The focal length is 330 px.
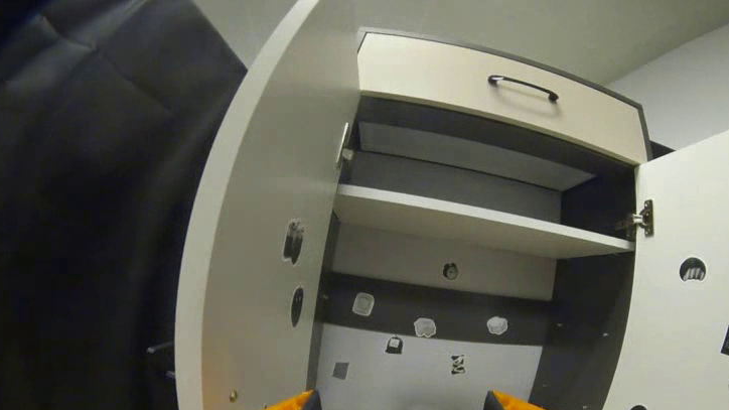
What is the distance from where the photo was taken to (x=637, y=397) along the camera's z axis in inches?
9.67

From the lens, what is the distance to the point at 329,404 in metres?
0.554

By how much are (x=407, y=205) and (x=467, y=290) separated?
0.322 meters

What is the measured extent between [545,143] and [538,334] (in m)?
0.474

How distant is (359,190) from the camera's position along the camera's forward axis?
0.428m

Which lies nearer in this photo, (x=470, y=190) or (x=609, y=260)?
(x=609, y=260)

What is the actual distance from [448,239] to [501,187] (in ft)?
0.632

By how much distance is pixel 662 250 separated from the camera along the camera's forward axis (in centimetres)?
31.2

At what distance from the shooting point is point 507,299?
0.611 metres

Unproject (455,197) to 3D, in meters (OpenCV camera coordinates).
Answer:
(0.193, -0.020, 0.669)

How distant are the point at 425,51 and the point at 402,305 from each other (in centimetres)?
53.7

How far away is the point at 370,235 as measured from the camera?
0.649m

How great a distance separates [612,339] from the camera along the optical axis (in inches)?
14.26

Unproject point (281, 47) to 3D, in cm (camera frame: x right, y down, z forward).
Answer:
(-4.8, -9.9, 15.4)

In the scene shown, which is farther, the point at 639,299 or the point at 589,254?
the point at 589,254

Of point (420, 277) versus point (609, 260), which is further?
point (420, 277)

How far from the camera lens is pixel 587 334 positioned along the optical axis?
43.6 centimetres
